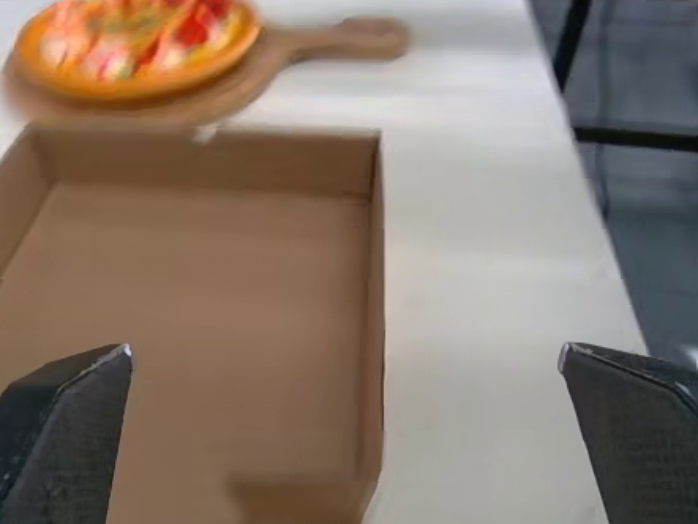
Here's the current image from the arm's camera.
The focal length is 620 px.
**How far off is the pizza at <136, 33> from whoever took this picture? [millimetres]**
434 millimetres

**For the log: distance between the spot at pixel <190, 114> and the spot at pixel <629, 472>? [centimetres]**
36.5 centimetres

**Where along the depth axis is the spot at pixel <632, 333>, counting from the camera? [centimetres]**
30.0 centimetres

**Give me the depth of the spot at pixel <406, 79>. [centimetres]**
45.2 centimetres

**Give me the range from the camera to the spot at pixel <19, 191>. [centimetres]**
31.8 centimetres

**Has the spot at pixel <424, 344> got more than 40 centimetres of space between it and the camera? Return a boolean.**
false

